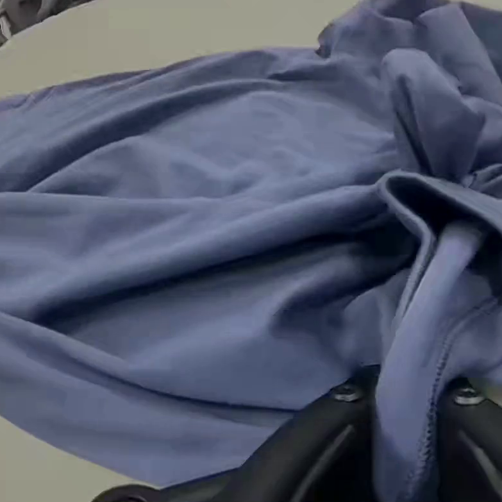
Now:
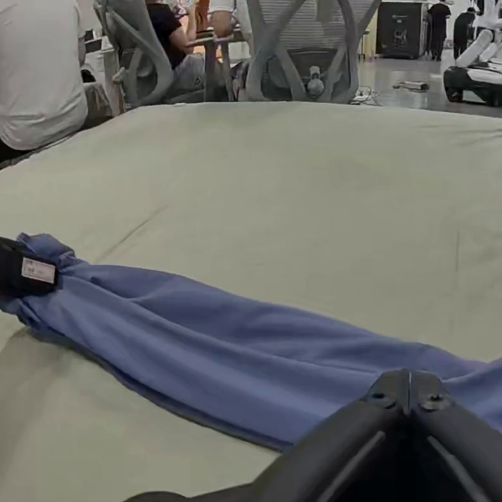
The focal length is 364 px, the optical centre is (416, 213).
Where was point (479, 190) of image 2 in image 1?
hidden
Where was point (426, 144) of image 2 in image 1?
out of view
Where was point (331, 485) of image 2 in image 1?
on the gripper
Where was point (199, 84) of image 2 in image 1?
out of view
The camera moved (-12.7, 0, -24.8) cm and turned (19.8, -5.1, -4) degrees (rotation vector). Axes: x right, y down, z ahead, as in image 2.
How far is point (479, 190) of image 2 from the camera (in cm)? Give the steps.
Match in image 1: hidden, so can't triangulate
Estimated depth: about 56.5 cm
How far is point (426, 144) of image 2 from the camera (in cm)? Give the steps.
Match in image 1: out of view, so can't triangulate
Estimated depth: about 76.2 cm
